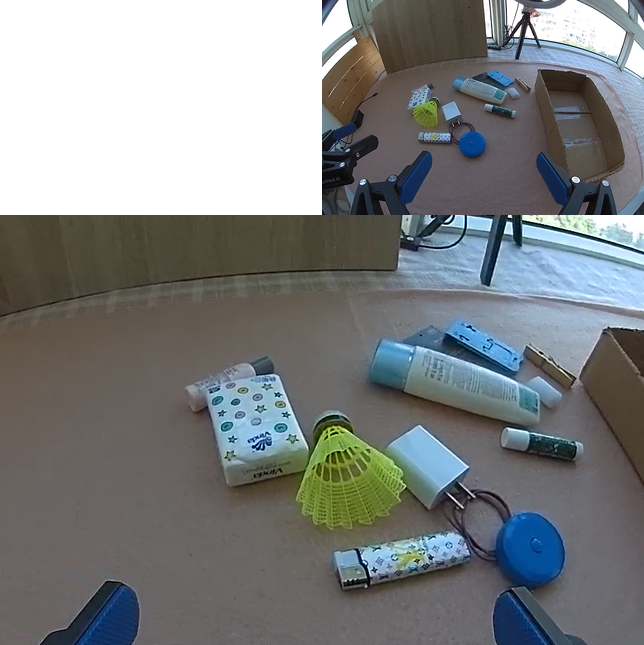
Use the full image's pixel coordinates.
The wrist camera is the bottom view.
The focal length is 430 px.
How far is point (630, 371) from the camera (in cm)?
28.9
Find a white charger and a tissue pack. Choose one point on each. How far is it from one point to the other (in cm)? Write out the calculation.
White charger: at (428, 466), depth ~ 26.7 cm
Tissue pack: at (253, 429), depth ~ 27.0 cm
Difference in the image plane ~ 11.3 cm
Depth difference = 27.0 - 26.7 = 0.3 cm
Straight-line distance = sqrt(difference in the image plane**2 + depth difference**2) = sqrt(11.3**2 + 0.3**2) = 11.3 cm
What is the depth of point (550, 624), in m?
0.08
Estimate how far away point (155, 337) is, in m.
0.37
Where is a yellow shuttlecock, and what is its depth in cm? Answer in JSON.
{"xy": [349, 472], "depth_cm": 24.0}
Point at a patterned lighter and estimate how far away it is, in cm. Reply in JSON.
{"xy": [403, 559], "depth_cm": 24.0}
